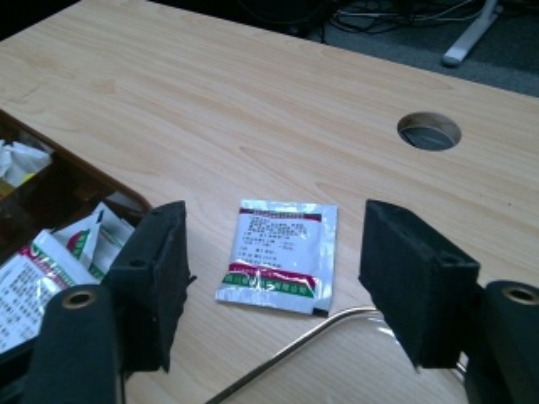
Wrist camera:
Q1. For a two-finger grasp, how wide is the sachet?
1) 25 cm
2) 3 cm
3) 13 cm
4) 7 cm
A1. 4

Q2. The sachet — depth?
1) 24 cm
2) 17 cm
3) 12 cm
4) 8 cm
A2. 1

